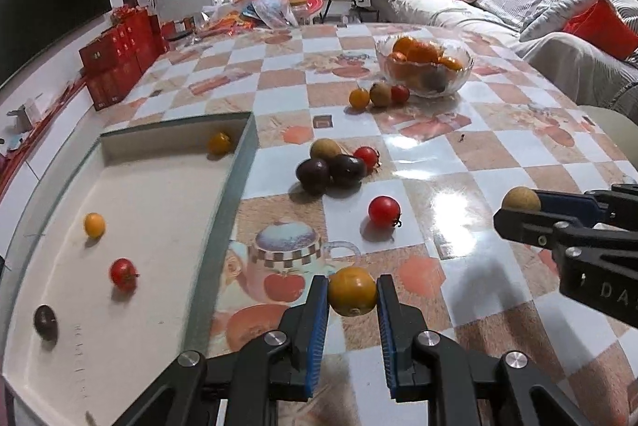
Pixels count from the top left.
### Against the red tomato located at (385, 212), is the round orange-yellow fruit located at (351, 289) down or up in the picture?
down

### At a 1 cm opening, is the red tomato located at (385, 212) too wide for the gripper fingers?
Yes

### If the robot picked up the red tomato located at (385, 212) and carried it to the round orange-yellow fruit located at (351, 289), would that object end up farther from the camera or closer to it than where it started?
closer

